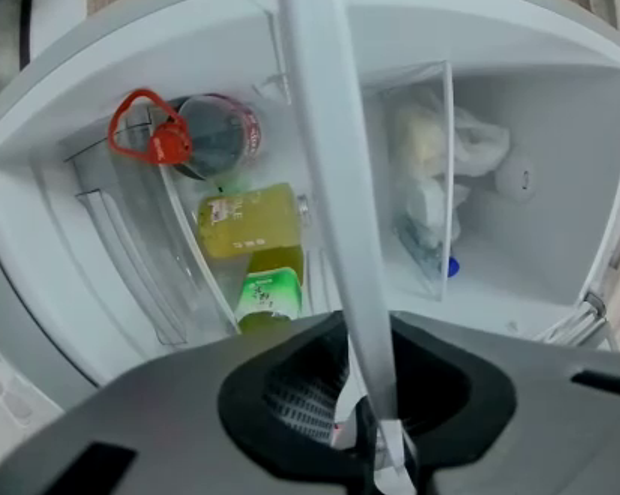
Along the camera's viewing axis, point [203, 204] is 0.379 m out.
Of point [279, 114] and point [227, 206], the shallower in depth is point [227, 206].
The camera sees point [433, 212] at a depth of 0.375 m.
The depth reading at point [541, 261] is 0.301 m.
